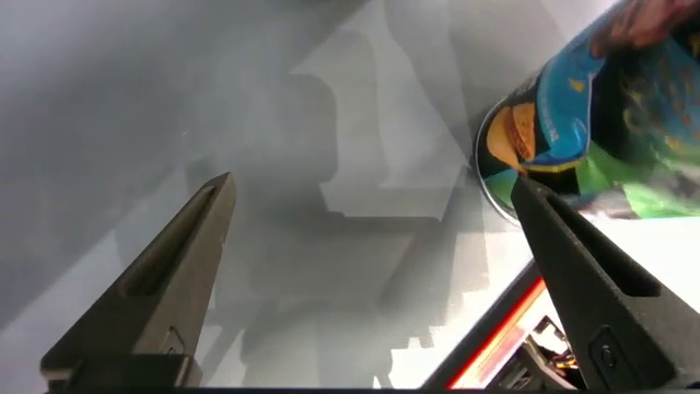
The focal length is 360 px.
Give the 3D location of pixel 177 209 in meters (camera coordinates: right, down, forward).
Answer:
(-0.074, 0.002, 0.155)

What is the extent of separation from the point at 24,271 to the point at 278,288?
0.349 ft

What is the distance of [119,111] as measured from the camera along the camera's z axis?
6.35 inches

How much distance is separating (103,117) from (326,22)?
111 mm

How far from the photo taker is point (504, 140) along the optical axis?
0.471 ft

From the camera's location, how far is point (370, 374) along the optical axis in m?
0.145

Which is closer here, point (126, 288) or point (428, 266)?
point (126, 288)

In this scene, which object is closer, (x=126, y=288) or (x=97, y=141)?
(x=126, y=288)

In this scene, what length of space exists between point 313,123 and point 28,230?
0.425 feet

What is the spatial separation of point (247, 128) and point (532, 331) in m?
0.153

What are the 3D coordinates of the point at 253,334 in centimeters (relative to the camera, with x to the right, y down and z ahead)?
(-3.9, 5.3, 14.7)

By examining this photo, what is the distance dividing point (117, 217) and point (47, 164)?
0.040 metres

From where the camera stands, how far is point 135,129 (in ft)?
0.525

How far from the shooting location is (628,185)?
10.2 centimetres

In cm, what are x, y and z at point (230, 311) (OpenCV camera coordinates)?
(-4.9, 4.4, 14.8)

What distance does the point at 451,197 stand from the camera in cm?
15.7

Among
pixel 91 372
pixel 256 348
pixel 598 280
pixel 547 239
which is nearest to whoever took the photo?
pixel 91 372

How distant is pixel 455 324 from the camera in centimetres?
14.9

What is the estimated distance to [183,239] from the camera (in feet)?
0.320

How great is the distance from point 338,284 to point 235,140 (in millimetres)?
78

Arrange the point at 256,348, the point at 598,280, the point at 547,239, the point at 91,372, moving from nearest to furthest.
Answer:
the point at 91,372
the point at 598,280
the point at 547,239
the point at 256,348

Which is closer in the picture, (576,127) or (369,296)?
(576,127)

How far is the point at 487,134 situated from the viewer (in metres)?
0.157
